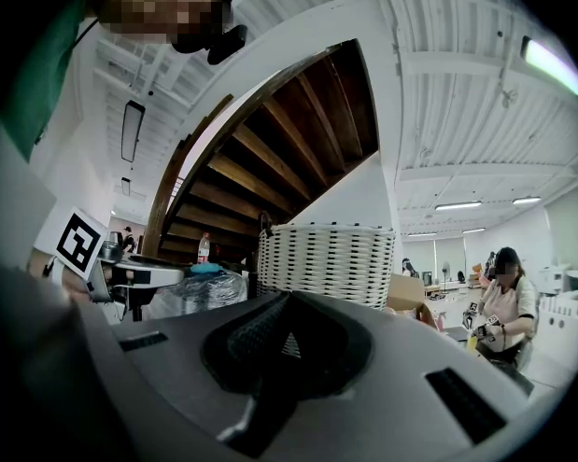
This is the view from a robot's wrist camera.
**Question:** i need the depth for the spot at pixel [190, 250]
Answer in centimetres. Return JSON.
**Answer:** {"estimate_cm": 153.2}

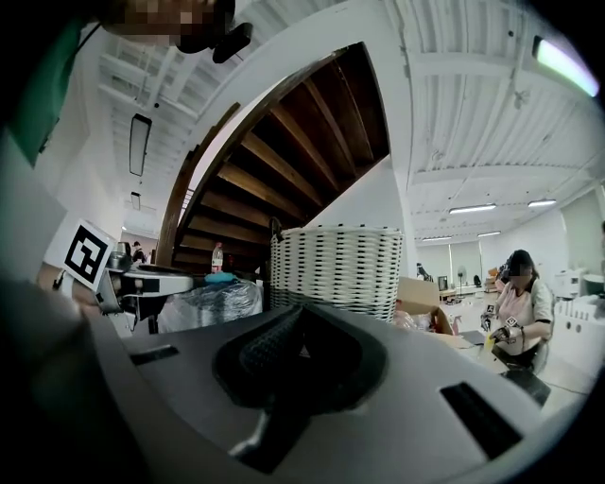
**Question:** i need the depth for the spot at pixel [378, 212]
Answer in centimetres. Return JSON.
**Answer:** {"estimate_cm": 153.3}

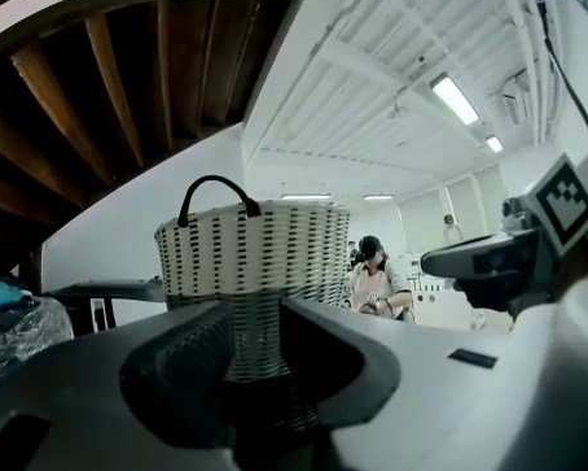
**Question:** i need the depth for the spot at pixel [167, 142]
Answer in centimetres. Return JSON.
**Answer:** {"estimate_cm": 121.1}

